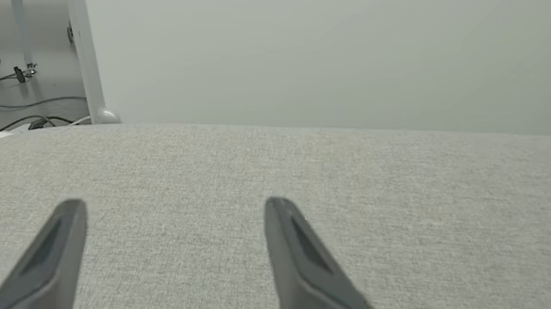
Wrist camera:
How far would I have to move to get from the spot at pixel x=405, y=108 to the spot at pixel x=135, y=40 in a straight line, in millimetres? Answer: Best guess: 349 millimetres.
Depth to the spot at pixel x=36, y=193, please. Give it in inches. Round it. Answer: Roughly 11 inches from the viewpoint.
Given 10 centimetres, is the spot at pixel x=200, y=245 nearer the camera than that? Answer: No
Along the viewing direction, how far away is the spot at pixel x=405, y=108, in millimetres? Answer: It's 606 millimetres away.
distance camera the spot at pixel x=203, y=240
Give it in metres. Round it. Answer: Estimated at 0.24 metres.
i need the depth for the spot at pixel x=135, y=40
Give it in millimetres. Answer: 583 millimetres, roughly.
